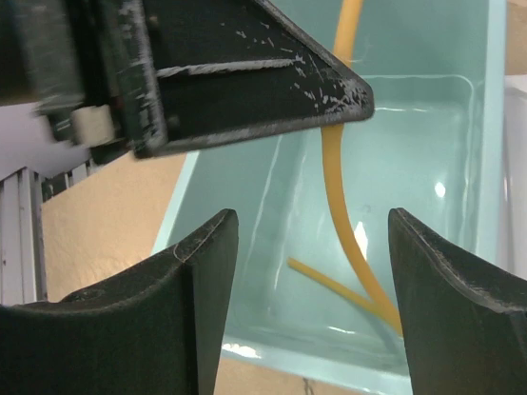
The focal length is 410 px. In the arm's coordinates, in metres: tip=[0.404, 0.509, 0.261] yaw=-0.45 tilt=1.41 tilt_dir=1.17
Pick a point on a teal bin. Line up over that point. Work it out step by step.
Teal bin: pixel (422, 152)
Where the gripper would land: (390, 321)
Error right in the image ≈ 0.045 m
Error up in the image ≈ 0.156 m
Image right, in the arm's axes = (cos(yaw), sin(yaw)) = (cos(-0.45), sin(-0.45)) = (0.900, -0.435)
Image up, in the arm's axes = (-sin(yaw), cos(yaw)) = (0.435, 0.900)
Move = error right × image right + error up × image up = 0.045 × (0.900, -0.435) + 0.156 × (0.435, 0.900) = (0.108, 0.121) m
New position = tip + move = (0.404, 0.509) + (0.108, 0.121) = (0.512, 0.630) m
Distance to move = √(0.108² + 0.121²) = 0.162 m
Lined up to begin with (within 0.02 m)? 0.162 ≥ 0.02, so no
